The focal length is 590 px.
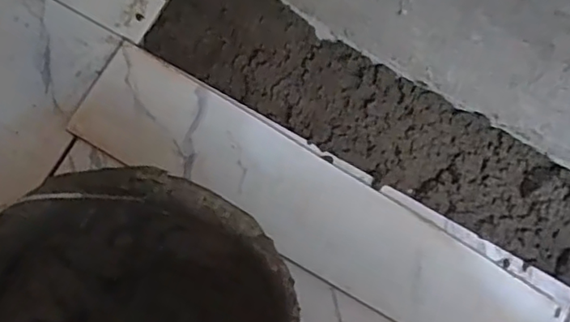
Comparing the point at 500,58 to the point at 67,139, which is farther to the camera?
the point at 67,139

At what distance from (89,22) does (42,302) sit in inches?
12.50

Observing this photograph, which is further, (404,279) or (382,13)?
(404,279)

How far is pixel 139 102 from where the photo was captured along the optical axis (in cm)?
58.9

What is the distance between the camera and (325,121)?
0.61m

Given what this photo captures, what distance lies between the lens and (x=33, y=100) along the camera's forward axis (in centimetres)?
59.6

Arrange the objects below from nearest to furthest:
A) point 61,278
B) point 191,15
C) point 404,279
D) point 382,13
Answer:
point 61,278
point 382,13
point 404,279
point 191,15

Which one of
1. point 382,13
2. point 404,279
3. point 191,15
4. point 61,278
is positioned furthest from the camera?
point 191,15

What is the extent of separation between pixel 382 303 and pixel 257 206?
15.1 centimetres

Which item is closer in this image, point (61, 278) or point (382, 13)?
point (61, 278)

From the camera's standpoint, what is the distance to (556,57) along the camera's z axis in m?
0.43

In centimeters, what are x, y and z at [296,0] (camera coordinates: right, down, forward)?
(1.1, -15.9, 58.3)

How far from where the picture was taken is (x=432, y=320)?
55.9cm

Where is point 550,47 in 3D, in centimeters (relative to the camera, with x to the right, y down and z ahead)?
(18.9, -8.1, 42.6)

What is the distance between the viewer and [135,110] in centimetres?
58.6

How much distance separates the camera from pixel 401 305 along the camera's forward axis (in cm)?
56.3

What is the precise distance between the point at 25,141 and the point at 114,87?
0.345 ft

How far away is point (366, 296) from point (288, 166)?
0.476 feet

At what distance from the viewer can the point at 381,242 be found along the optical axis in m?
0.57

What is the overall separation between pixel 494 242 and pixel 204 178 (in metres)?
0.29

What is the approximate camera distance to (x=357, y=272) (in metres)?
0.57

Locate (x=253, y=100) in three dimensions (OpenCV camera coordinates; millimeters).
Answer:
(-33, -64, 614)

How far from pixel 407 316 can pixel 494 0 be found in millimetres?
299
